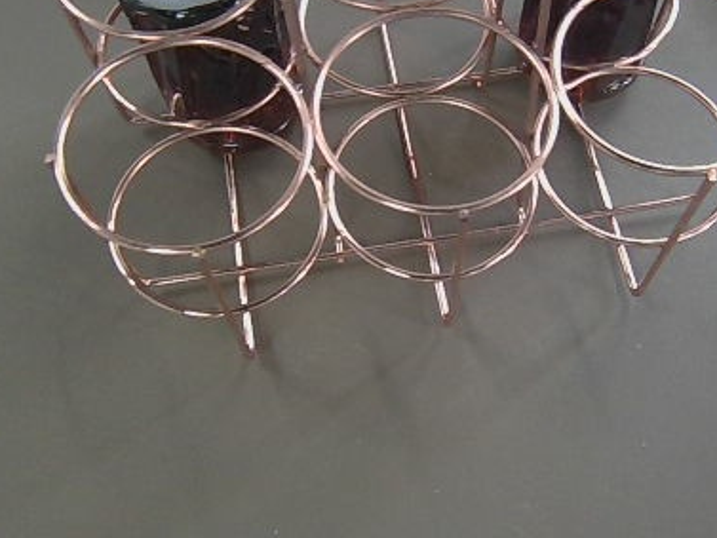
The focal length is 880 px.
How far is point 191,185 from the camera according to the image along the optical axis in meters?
0.432

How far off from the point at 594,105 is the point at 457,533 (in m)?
0.222

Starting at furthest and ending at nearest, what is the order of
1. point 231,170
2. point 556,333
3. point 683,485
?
1. point 231,170
2. point 556,333
3. point 683,485

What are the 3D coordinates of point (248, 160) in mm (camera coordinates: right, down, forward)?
(-53, -52, 436)

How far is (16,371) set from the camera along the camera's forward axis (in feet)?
1.309

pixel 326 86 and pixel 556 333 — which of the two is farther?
pixel 326 86

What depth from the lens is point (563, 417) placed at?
379 millimetres

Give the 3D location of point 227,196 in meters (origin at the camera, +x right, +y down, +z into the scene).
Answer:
(-0.062, -0.034, 0.429)

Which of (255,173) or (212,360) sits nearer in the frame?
(212,360)

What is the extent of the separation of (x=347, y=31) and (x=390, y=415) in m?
0.207

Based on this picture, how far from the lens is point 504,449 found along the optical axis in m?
0.375

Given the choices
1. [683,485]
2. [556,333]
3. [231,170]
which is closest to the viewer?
[683,485]

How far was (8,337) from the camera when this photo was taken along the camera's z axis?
405 millimetres

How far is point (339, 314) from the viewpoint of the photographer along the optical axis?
15.85 inches

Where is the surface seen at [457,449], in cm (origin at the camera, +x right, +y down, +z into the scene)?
(4.2, 7.8, 37.6)

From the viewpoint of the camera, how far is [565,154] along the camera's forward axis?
431 millimetres

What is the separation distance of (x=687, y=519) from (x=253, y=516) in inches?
7.13

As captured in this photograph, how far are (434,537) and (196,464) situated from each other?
0.343ft

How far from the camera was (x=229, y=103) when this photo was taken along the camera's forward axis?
39.1 cm

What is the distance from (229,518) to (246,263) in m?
0.115

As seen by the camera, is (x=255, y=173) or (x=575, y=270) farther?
(x=255, y=173)

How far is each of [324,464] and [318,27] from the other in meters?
0.228

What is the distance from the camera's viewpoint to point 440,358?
0.392 metres
